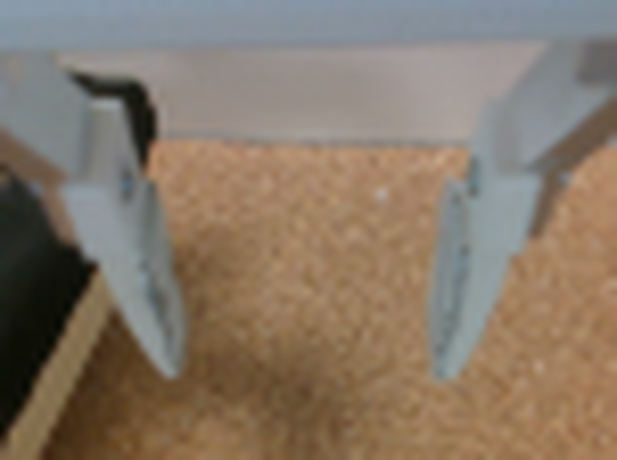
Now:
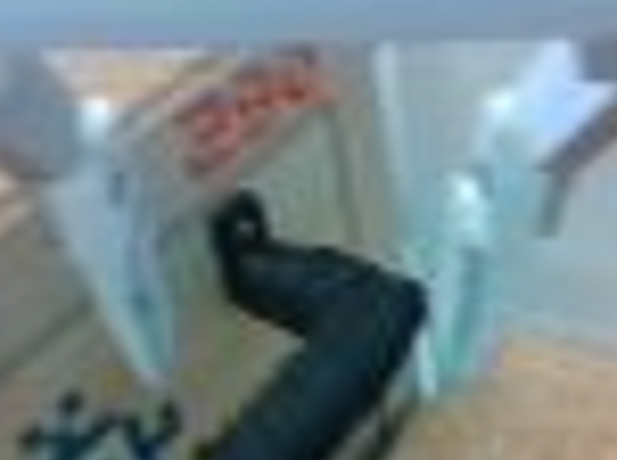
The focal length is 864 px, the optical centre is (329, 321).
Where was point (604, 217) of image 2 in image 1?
out of view
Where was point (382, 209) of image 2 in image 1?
out of view
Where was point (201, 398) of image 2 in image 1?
out of view
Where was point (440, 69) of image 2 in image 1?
out of view
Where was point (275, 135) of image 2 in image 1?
out of view
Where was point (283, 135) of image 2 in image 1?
out of view
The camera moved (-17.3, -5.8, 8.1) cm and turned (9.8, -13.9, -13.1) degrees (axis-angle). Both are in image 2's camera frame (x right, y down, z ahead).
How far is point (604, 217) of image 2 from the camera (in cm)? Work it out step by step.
Same point in image 1: out of view, so can't triangulate
Depth ≈ 40.9 cm
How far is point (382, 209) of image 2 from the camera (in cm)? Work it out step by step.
Same point in image 1: out of view, so can't triangulate
Depth ≈ 38.8 cm
